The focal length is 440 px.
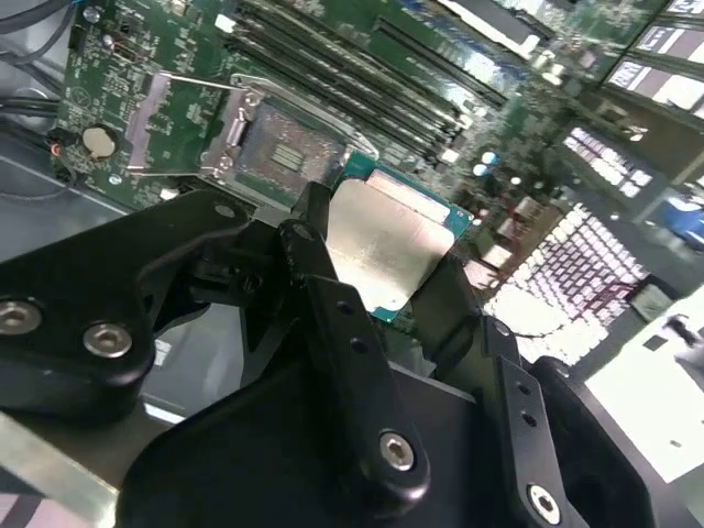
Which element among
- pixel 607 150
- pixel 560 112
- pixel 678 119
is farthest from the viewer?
pixel 560 112

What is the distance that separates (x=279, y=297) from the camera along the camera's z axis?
100mm

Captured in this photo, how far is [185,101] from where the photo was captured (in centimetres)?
27.3

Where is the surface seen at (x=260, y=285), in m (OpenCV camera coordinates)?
(-0.022, 0.006, 0.107)

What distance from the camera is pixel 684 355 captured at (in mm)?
389

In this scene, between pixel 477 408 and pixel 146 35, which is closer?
pixel 477 408

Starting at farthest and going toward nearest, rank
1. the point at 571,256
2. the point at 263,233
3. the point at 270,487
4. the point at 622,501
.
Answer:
the point at 571,256, the point at 263,233, the point at 622,501, the point at 270,487

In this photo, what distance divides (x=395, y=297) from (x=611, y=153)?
15.3 cm

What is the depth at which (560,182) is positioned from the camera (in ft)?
0.897

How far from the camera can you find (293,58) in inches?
10.05

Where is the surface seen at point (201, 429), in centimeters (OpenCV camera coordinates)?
(-2.1, 2.4, 6.1)

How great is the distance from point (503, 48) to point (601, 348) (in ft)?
0.449

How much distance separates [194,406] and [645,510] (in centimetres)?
18.9

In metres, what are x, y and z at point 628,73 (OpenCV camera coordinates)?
(0.156, -0.106, 0.242)

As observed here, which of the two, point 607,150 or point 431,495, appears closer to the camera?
point 431,495

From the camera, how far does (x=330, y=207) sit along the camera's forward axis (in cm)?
13.5

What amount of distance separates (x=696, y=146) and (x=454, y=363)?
0.147 m

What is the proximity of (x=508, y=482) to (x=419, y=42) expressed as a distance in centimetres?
24.3

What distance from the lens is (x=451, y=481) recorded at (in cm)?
7.0

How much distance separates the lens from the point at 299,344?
0.280 ft

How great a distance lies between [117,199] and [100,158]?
0.031 m

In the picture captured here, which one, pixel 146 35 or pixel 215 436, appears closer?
pixel 215 436

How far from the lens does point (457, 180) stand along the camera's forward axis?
0.295 metres
